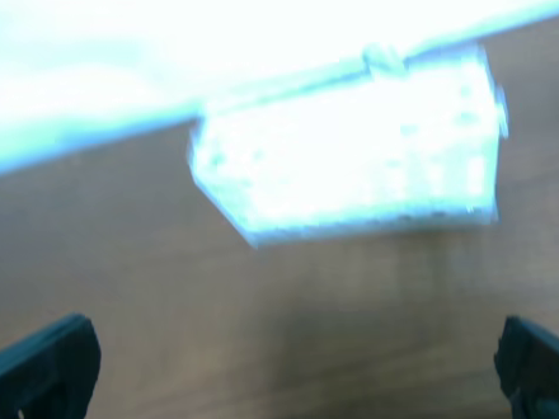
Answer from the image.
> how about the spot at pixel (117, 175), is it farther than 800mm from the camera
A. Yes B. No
B.
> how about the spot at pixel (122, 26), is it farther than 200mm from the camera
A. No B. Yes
B.
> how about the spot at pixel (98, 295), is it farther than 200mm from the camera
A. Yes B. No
A.
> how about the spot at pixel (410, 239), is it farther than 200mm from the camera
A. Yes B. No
A.
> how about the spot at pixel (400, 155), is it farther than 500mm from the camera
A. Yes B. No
B.
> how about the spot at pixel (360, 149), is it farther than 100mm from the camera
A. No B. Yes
B.
